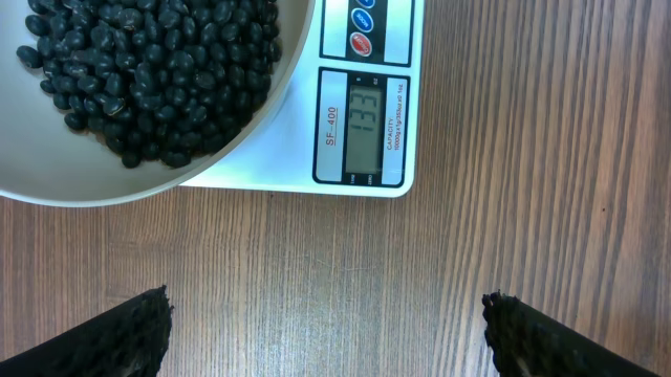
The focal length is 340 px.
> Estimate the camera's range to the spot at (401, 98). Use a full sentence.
The distance from the camera to the spot at (401, 98) is 20 cm.
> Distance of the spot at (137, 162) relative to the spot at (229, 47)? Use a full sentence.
A string stretched from the spot at (229, 47) to the spot at (137, 162) would measure 7 cm.
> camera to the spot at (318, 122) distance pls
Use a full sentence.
Judging by eye, the spot at (318, 122) is 20 cm from the camera.
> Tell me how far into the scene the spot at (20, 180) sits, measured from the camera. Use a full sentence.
In camera coordinates, the spot at (20, 180) has a depth of 13 cm.
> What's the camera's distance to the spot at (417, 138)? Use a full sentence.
Relative to the camera, the spot at (417, 138) sits at a depth of 22 cm.
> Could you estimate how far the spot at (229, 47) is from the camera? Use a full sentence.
The camera is separated from the spot at (229, 47) by 16 cm.
